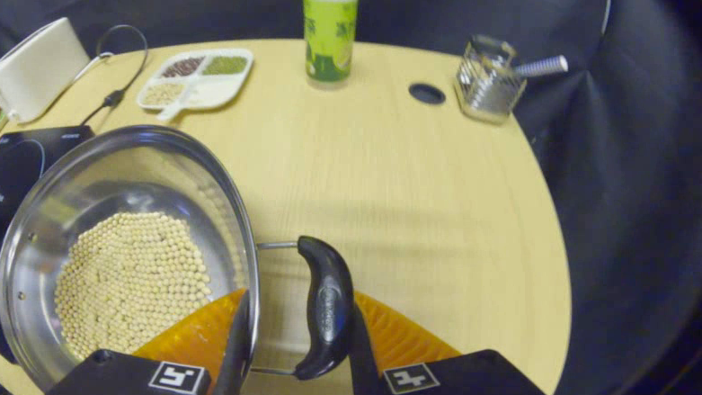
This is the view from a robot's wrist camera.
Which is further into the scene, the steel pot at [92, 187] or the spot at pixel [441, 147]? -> The spot at pixel [441, 147] sits farther back.
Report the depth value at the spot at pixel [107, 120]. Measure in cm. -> Approximately 30.0 centimeters.
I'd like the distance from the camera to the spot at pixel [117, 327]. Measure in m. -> Its depth is about 0.146 meters.
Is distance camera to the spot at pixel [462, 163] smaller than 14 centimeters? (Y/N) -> N
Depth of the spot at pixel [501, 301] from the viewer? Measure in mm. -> About 231 millimeters.
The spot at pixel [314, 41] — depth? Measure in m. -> That's 0.297 meters.
